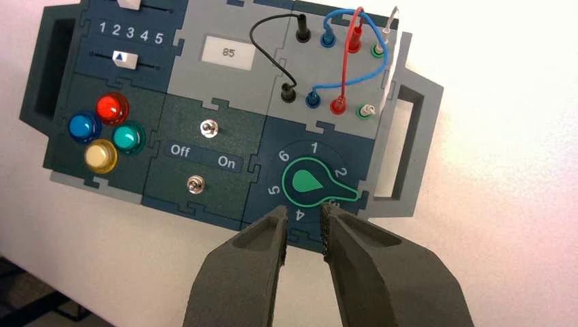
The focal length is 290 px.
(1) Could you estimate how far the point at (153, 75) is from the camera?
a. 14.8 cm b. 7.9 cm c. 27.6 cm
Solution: c
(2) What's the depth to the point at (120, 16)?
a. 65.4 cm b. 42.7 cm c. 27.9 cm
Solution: c
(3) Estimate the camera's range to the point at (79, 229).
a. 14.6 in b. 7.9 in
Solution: a
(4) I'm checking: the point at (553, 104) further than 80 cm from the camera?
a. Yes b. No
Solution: b
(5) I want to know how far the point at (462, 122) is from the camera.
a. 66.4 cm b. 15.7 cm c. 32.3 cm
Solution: c
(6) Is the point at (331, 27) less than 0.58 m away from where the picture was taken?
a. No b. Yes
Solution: b
